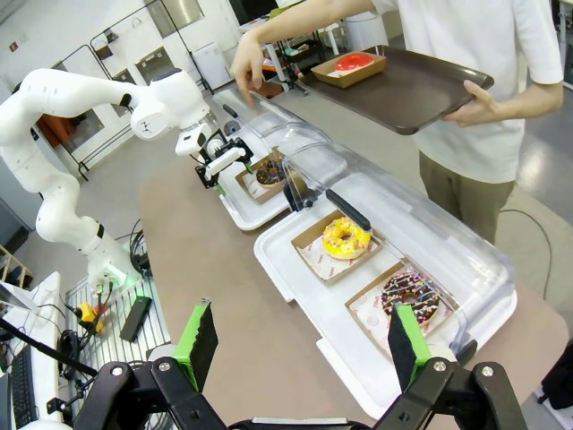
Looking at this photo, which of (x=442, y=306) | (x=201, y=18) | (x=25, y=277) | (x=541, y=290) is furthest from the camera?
(x=201, y=18)

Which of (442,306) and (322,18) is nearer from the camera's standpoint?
(442,306)

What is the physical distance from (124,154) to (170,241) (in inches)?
130.39

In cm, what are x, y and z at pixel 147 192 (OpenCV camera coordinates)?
(-49.1, -10.1, 103.4)

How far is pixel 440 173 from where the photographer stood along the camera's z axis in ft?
2.89

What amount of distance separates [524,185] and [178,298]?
186.8cm

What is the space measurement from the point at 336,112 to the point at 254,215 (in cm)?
218.2

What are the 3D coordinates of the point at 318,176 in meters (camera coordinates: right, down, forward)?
(0.063, -0.106, 0.747)

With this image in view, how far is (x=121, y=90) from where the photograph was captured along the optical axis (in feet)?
2.04

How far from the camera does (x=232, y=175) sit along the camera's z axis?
0.90 m

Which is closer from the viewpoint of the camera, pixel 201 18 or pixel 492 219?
pixel 492 219

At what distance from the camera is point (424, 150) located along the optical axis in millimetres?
822

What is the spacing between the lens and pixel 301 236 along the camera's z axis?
64.7 cm

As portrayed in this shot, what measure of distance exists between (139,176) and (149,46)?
68.64 inches

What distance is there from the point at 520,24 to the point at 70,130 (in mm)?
4407

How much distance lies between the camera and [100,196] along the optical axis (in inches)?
120.17

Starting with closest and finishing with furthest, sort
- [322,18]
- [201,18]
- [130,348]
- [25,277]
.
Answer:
[322,18], [130,348], [25,277], [201,18]

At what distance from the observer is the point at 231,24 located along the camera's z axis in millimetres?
3630

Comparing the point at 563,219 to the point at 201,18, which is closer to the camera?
the point at 563,219

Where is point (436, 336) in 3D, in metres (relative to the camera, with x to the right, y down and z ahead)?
(0.219, 0.173, 0.437)

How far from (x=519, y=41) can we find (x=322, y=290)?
59.9 cm

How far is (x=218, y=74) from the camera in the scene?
374.5 centimetres

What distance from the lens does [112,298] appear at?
0.94 meters
